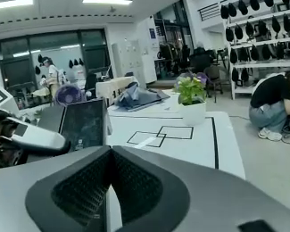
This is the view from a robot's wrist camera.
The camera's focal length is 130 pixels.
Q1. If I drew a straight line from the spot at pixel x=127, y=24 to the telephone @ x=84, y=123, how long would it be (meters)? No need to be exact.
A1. 5.1 metres

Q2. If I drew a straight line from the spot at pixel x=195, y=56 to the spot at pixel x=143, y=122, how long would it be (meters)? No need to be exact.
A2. 3.1 metres

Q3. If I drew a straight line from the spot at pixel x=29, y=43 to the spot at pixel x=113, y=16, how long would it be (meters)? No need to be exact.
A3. 2.9 metres

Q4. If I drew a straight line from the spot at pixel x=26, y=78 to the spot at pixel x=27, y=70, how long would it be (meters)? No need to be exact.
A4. 0.2 metres

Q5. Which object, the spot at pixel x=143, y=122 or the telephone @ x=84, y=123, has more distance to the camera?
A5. The spot at pixel x=143, y=122

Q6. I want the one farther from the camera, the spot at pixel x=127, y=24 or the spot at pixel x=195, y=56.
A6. The spot at pixel x=127, y=24

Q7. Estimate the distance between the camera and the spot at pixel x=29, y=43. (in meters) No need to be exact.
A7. 2.5 metres

